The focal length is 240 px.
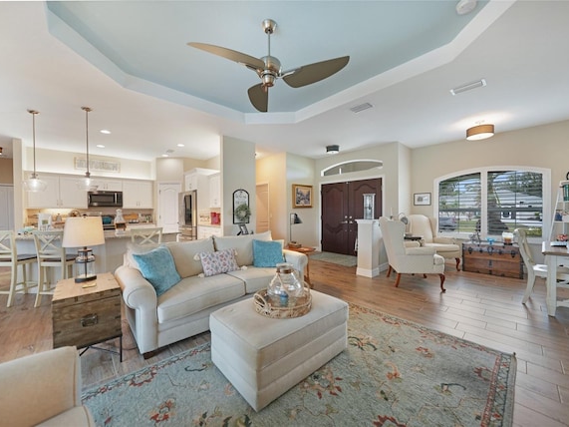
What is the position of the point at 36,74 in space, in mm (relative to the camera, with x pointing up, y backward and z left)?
(1533, -2553, 2739)

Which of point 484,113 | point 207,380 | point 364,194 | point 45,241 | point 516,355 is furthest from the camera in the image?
point 364,194

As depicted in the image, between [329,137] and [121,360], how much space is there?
15.6 feet

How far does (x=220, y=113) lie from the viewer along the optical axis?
3.79 m

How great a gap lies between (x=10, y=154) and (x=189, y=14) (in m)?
7.30

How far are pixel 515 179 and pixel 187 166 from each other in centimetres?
767

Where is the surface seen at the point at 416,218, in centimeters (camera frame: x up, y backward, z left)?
(-13, -545, -299)

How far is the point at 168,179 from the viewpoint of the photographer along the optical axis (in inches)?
267

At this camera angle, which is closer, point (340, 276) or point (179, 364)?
point (179, 364)

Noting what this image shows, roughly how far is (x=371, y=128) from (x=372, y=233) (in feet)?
6.49

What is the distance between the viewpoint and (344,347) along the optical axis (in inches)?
83.9

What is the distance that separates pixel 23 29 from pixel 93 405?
298 centimetres

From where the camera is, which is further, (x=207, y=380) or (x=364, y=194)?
(x=364, y=194)

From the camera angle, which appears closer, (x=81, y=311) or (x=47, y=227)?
(x=81, y=311)

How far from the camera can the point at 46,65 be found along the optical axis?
2.40 metres

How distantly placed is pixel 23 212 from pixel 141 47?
5.15 m

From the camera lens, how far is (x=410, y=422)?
4.84 feet

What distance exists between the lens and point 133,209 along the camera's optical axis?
6756 mm

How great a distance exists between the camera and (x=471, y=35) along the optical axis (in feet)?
7.21

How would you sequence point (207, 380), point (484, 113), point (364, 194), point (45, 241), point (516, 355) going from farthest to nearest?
point (364, 194), point (484, 113), point (45, 241), point (516, 355), point (207, 380)

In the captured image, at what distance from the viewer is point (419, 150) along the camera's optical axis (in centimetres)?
590

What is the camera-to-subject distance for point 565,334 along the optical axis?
2430 millimetres

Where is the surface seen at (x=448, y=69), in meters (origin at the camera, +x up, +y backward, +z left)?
(1.57, -2.62, -1.80)
